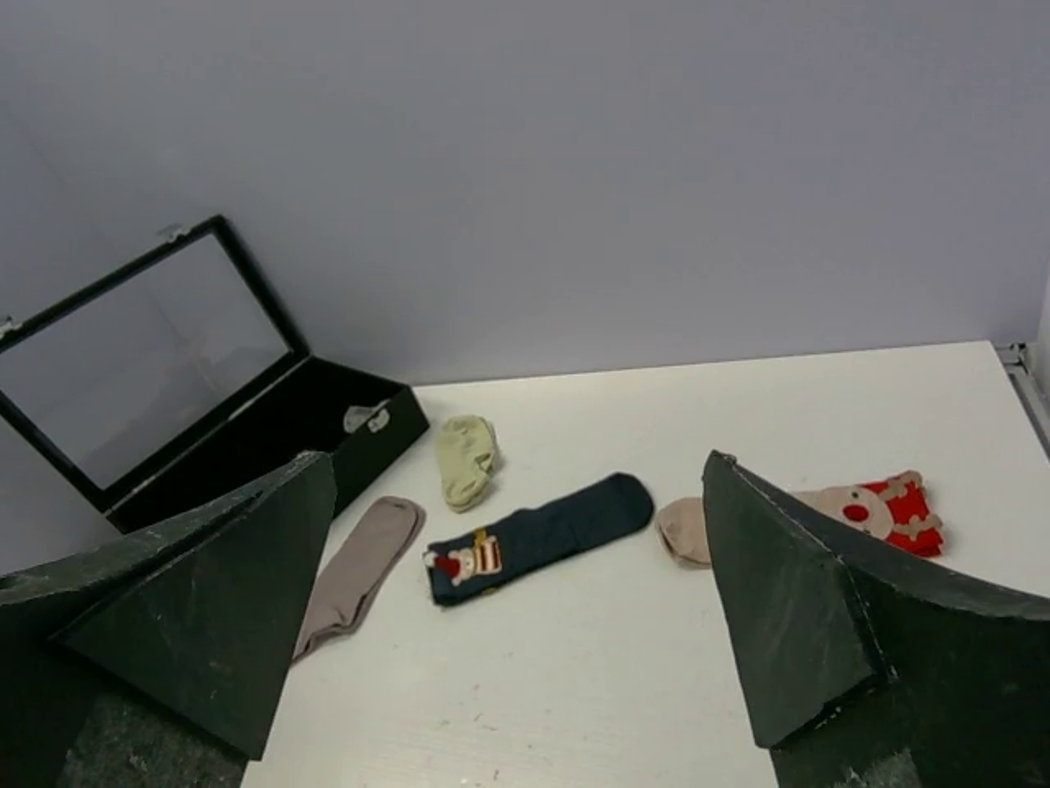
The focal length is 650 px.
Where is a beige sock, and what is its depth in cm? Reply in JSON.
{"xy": [468, 452], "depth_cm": 81.4}
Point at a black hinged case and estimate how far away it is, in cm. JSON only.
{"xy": [169, 384], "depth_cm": 93.3}
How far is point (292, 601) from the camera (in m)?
0.12
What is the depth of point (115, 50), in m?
0.75
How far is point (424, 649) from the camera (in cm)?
62.4
